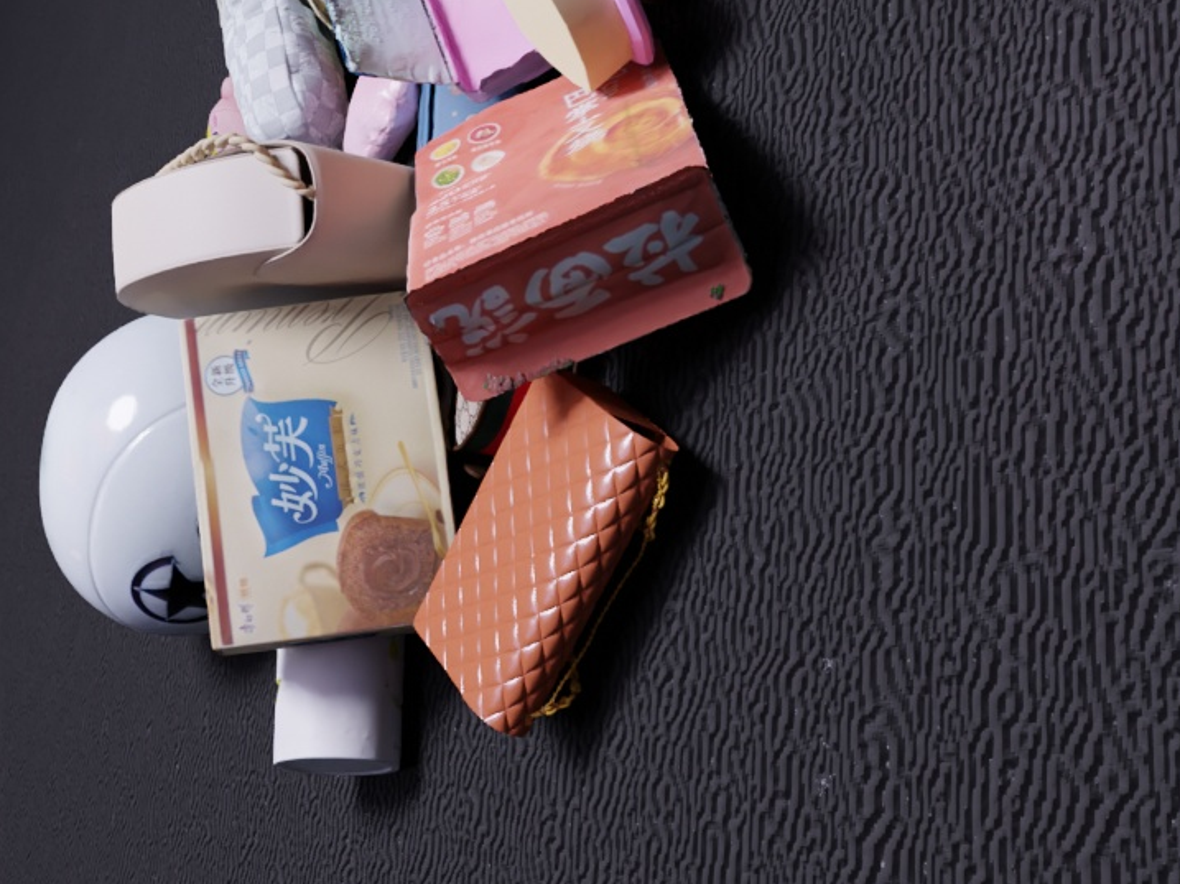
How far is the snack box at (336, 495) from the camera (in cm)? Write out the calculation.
Opposite edges: (299, 305), (340, 638)
True size ≈ 20.6 cm
Size in the image = √((340 - 299)² + (638 - 305)²) = 336 px
Focal length ≈ 1510 px
Distance = focal length × true size / size in the image = 1510 × 20.6 / 336 = 92.6 cm
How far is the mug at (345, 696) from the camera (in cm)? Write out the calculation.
Opposite edges: (342, 639), (342, 776)
True size ≈ 8.7 cm
Size in the image = 776 - 639 = 137 px
Distance = focal length × true size / size in the image = 1510 × 8.7 / 137 = 95.9 cm
